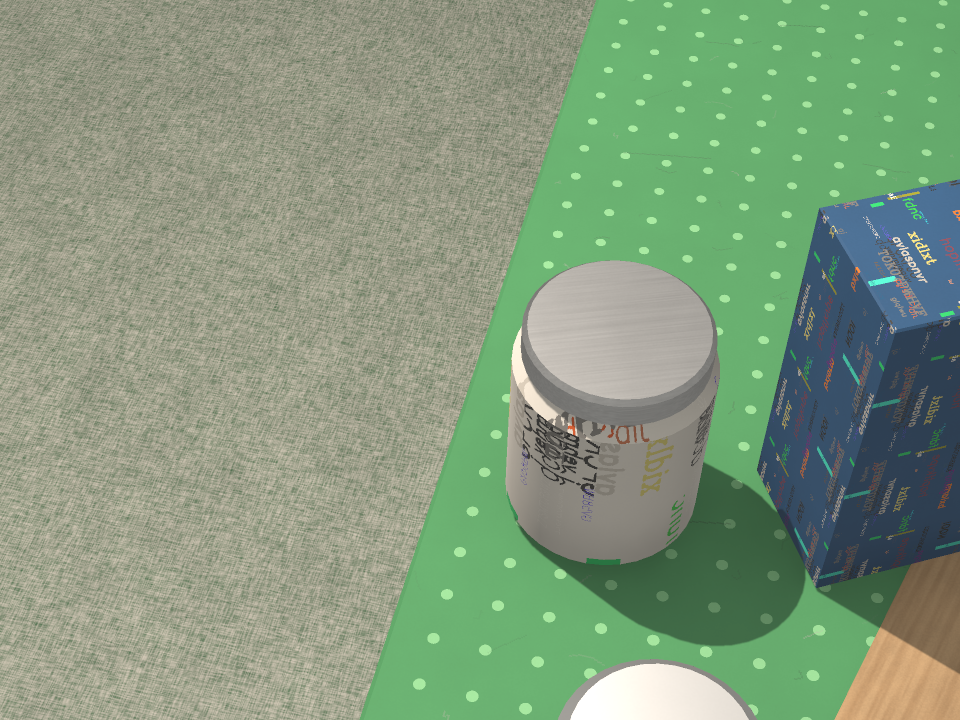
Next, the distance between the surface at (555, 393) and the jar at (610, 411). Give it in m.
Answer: about 0.022 m
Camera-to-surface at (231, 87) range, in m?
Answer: about 2.208 m
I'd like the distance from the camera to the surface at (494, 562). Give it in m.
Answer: about 0.695 m
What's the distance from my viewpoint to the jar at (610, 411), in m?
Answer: about 0.618 m
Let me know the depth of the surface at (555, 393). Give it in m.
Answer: about 0.625 m
